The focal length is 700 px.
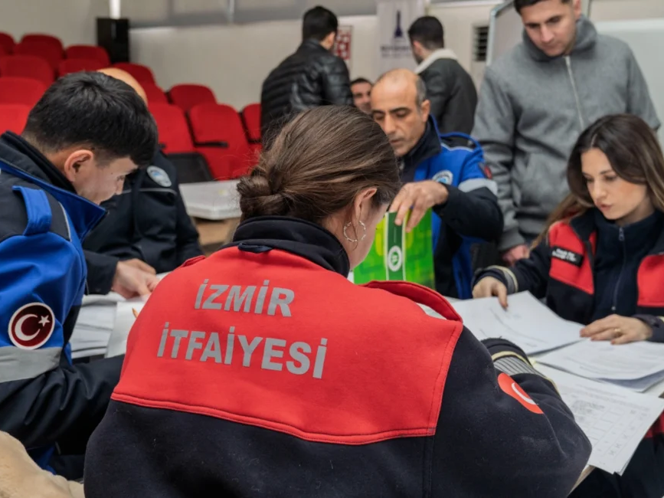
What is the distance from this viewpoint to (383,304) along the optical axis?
765 mm

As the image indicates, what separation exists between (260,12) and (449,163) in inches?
229

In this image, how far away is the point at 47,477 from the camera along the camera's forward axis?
2.37 feet

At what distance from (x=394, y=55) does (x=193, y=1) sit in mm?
2823

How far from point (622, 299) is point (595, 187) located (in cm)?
29

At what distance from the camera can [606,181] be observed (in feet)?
5.70

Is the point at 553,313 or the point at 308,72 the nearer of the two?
the point at 553,313

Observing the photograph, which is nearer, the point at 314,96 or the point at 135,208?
the point at 135,208

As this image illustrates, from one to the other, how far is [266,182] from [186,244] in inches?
57.4

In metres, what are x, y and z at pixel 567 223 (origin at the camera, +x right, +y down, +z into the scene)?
(0.64, -0.07, 1.89)

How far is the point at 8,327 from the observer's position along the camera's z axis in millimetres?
1038

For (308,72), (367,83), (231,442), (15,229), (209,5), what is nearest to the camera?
(231,442)

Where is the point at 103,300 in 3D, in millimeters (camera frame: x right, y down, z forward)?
(-584, 132, 1811)

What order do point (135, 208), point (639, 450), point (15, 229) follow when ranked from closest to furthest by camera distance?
point (15, 229), point (639, 450), point (135, 208)

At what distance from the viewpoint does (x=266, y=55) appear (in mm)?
7384

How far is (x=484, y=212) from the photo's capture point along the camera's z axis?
195 cm

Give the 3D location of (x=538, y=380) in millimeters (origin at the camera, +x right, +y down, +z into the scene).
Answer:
(294, 187, 994)

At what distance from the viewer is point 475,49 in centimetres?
593

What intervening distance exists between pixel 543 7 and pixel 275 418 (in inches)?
75.7

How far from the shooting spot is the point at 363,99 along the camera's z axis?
5031 mm

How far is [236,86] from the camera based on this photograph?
7.73 metres

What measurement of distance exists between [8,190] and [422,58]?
3.61 m

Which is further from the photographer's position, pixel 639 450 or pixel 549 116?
pixel 549 116
